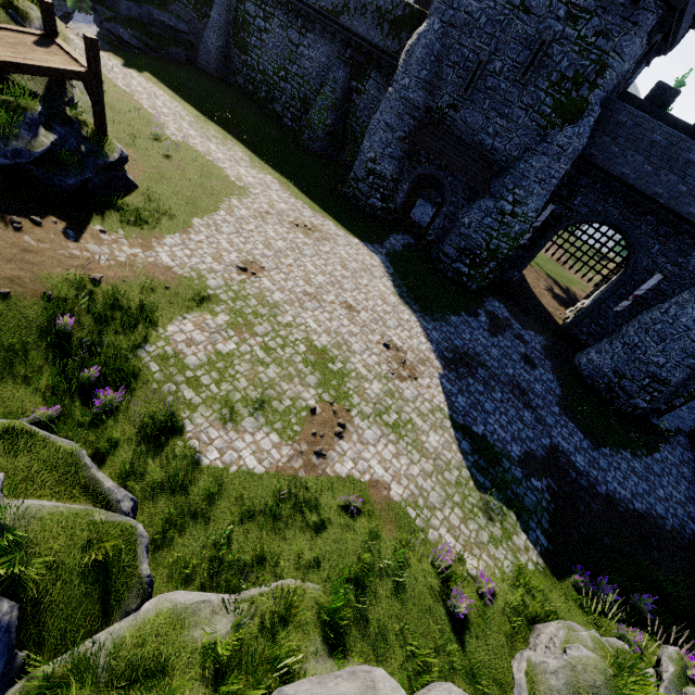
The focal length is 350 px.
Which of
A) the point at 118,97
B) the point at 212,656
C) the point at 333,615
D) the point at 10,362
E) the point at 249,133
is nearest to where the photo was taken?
the point at 212,656

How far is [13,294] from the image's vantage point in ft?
30.0

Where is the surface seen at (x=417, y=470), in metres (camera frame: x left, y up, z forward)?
(-2.29, -4.03, 11.37)

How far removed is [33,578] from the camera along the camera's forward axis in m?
5.46

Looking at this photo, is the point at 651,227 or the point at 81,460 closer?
the point at 81,460

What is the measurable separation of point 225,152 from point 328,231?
344 inches

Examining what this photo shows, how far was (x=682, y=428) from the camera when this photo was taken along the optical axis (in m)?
20.8

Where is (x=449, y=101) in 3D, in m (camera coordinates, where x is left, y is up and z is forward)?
(-5.71, 13.82, 19.53)

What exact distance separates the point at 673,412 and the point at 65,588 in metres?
29.7

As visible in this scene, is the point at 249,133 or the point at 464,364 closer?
the point at 464,364

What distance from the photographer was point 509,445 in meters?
13.8

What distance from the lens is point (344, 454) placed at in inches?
424

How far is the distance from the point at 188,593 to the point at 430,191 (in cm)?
3125

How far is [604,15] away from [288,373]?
20.1 m

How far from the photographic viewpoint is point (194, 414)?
9.86 meters

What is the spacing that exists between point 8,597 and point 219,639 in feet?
10.9

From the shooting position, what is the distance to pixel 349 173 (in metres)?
27.5

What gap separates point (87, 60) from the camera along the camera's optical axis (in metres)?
12.4

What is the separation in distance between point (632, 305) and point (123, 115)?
3167cm

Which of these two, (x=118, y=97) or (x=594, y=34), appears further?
(x=118, y=97)

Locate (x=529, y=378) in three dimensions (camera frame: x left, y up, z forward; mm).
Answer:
(-9504, -1617, 18156)

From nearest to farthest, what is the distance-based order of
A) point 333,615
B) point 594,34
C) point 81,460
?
1. point 81,460
2. point 333,615
3. point 594,34

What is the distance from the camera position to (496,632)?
28.0 ft
